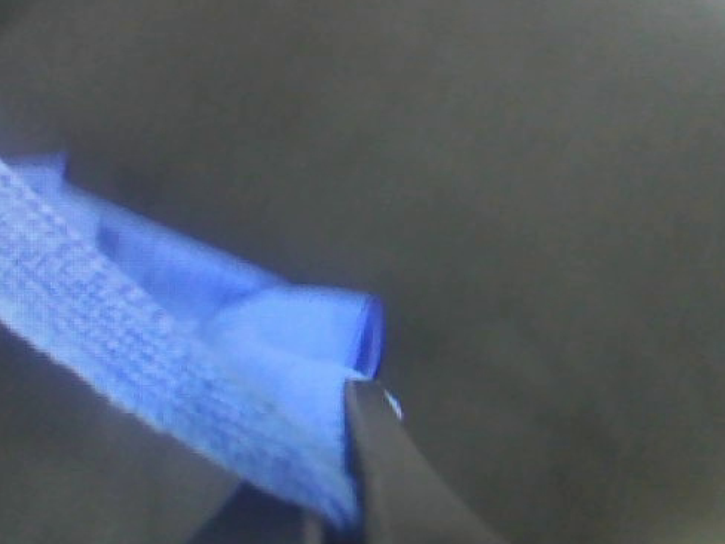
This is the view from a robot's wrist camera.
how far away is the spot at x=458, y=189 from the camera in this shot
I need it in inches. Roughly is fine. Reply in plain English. It's 24 inches away.
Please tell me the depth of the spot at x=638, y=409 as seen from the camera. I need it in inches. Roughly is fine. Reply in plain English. The camera is 22 inches from the spot at x=638, y=409.
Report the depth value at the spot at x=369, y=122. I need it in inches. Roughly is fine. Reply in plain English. Roughly 25 inches.
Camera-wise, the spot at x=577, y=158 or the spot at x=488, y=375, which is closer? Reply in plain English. Going with the spot at x=488, y=375.
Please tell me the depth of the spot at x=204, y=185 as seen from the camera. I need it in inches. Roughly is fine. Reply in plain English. Approximately 23 inches.
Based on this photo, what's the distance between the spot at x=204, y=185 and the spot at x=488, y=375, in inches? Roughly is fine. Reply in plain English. Approximately 10 inches.
